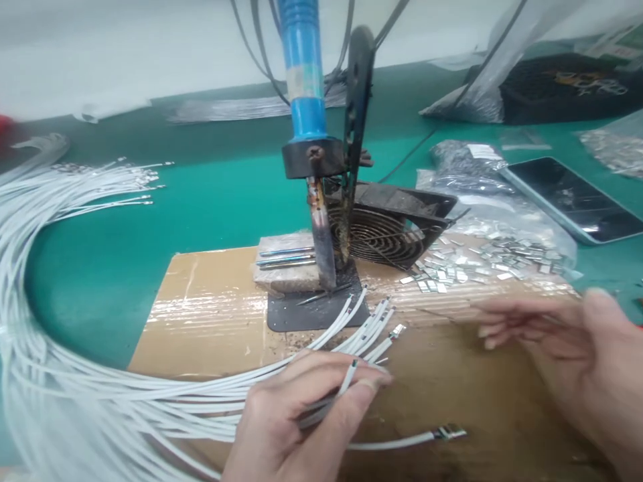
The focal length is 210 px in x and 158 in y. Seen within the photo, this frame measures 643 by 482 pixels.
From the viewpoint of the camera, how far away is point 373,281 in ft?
0.830

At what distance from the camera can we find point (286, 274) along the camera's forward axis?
0.207m

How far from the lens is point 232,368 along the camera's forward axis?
203 mm

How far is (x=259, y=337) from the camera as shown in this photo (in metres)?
0.220

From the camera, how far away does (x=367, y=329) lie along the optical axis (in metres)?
0.210

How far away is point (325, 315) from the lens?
0.749 ft

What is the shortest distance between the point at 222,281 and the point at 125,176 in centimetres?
42.5

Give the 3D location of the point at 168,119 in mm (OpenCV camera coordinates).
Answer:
(-449, -471, 588)

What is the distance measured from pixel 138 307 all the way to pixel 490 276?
422 millimetres

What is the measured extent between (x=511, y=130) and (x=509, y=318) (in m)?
0.496

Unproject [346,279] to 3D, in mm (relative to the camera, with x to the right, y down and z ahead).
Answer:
(29, 60, 253)

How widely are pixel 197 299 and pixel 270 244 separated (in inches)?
5.28

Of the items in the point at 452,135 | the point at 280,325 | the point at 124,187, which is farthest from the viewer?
the point at 452,135

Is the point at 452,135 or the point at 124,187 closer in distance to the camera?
the point at 124,187

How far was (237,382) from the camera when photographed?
183mm

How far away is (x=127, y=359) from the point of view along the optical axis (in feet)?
0.698

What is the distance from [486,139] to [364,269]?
432 millimetres

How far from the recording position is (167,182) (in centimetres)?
42.2

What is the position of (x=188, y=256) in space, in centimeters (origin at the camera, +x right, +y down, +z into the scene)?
(-19.3, 3.0, 29.4)

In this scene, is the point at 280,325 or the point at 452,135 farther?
the point at 452,135

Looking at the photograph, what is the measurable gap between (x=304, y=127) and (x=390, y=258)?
18.9cm

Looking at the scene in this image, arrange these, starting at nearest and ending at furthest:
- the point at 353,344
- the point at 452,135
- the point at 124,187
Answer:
the point at 353,344 → the point at 124,187 → the point at 452,135
